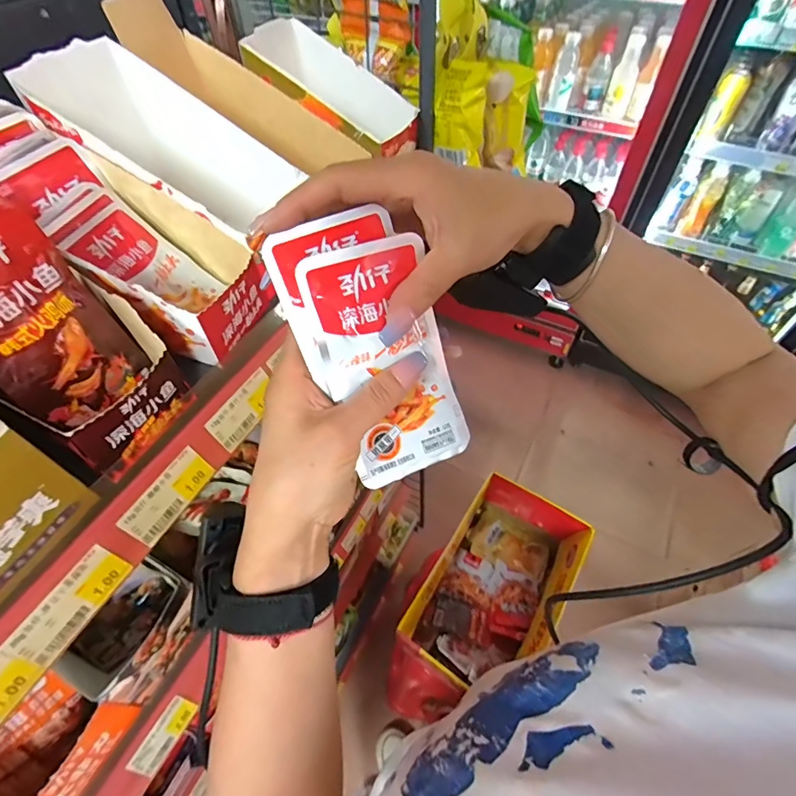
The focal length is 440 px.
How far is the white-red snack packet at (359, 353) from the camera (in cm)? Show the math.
Edges: (355, 246), (414, 473)
Physical size ≈ 12.8 cm
Size in the image = √((414 − 355)² + (473 − 246)²) = 235 px
Distance from the camera = focal length × physical size ÷ size in the image = 440 × 12.8 ÷ 235 = 24.0 cm
